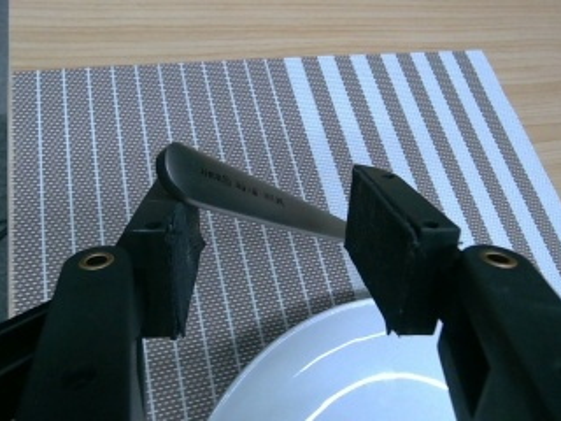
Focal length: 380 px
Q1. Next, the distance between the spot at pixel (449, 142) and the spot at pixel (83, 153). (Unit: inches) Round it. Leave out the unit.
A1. 8

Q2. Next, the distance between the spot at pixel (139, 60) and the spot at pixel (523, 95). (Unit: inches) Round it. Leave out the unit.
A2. 10

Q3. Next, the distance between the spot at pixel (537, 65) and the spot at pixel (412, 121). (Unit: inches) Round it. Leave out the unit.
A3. 5

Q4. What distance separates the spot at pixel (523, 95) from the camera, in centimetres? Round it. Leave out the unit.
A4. 28

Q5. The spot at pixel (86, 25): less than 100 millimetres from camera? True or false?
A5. False

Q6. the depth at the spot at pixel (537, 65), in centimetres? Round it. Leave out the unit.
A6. 29

